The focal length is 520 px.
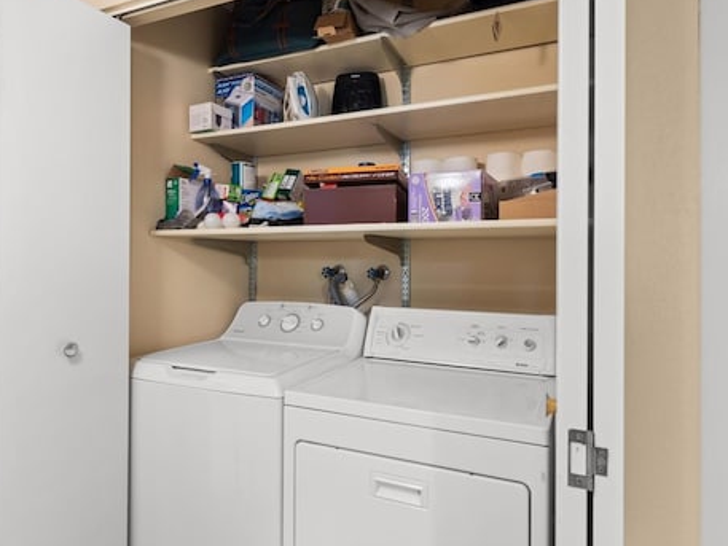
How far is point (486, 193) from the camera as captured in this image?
160 centimetres

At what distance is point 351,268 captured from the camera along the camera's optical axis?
7.30 ft

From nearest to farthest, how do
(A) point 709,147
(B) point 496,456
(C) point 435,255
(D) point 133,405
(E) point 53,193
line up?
(A) point 709,147 → (B) point 496,456 → (E) point 53,193 → (D) point 133,405 → (C) point 435,255

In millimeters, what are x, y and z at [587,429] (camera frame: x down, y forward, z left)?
(268, 895, -384)

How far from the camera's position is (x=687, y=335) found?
91 cm

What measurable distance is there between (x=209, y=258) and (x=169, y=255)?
0.74ft

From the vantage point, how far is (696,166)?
90 cm

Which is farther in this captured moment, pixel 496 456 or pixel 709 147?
pixel 496 456

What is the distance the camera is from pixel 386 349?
187 cm

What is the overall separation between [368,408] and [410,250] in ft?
3.03

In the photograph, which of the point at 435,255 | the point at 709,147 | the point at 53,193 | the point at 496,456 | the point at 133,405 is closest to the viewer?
the point at 709,147

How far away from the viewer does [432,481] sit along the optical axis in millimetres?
1230

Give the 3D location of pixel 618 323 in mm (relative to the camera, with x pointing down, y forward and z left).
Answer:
(85, 867, -426)

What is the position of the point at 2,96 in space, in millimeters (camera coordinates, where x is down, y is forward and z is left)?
(-448, 1289, 916)

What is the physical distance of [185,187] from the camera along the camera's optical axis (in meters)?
1.97

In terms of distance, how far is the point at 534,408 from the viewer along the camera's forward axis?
1278 millimetres

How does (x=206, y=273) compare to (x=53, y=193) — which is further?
(x=206, y=273)

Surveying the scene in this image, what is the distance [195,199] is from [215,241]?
27 centimetres

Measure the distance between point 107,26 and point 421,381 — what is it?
1.45 m

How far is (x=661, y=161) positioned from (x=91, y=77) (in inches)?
59.7

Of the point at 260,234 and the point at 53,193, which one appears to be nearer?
the point at 53,193

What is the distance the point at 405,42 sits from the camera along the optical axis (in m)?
1.82

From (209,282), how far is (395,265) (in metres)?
0.80
